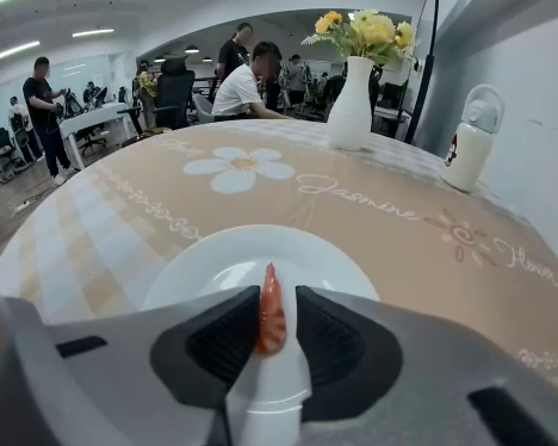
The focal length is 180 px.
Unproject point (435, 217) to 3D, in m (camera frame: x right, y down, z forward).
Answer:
(0.224, -0.002, 0.214)

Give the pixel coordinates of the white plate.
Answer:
(206, 260)

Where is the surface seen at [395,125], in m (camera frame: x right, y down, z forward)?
(1.088, -0.871, 1.361)

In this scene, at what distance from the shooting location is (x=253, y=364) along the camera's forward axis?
0.341ft

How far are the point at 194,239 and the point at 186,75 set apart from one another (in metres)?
1.784

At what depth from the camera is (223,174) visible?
26.1 cm

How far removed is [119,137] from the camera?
2516 mm

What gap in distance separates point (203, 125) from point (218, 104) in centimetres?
97.0

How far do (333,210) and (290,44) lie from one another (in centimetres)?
563.7

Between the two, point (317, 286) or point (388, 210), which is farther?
point (388, 210)

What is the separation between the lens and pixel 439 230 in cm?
19.2

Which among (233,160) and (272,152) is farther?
(272,152)

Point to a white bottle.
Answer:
(471, 144)

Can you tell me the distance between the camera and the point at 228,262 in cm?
14.3

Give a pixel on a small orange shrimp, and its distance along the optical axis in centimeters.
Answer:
(268, 310), 10.9 centimeters

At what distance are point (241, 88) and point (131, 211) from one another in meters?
1.328

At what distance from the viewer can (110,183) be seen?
0.224 m

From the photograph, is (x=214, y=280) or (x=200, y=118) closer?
(x=214, y=280)

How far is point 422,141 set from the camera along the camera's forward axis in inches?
57.77

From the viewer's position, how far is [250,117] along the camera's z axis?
1.254m
